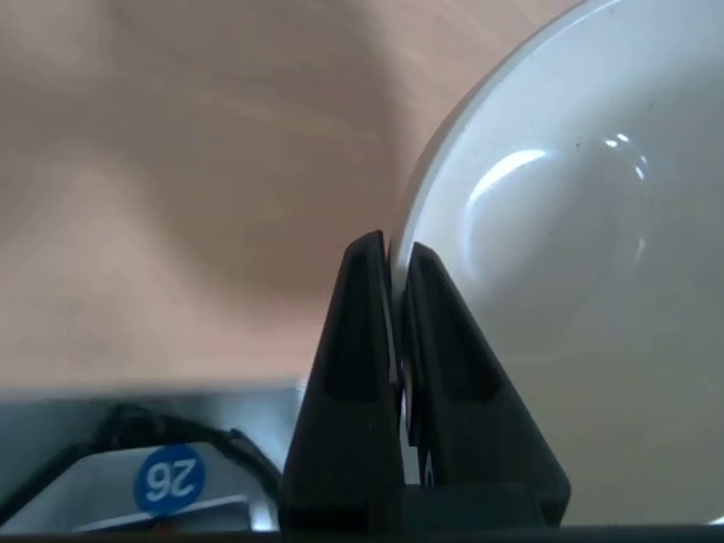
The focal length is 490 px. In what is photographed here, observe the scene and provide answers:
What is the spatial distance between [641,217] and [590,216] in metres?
0.02

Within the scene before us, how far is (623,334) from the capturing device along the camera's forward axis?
0.17 metres

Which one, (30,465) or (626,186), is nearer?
(626,186)

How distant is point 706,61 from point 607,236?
0.06 m

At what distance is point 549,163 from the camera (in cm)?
15.8

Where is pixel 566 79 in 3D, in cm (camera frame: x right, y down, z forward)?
(5.5, -5.2, 13.3)

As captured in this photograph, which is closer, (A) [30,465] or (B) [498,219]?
(B) [498,219]

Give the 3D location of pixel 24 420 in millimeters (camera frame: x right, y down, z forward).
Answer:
(-527, 232, 747)

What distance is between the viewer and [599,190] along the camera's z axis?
0.16 m

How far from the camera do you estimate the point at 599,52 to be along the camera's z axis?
0.13 meters

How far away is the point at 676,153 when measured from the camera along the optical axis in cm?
15.4

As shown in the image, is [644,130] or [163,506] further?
[163,506]

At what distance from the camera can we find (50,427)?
77.0cm

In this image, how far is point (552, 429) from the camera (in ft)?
0.52

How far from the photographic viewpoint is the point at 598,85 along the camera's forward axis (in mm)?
138

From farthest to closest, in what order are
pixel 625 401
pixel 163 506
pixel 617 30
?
pixel 163 506 > pixel 625 401 > pixel 617 30

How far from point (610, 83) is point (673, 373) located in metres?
0.10

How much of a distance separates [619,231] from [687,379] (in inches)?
2.08

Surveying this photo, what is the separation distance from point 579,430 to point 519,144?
9.3 cm

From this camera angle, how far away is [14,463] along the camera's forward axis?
29.18 inches

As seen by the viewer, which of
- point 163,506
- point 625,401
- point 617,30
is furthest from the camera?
point 163,506

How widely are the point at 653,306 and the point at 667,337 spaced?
0.01 m

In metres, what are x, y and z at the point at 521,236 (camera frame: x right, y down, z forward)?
(0.053, -0.012, 0.165)
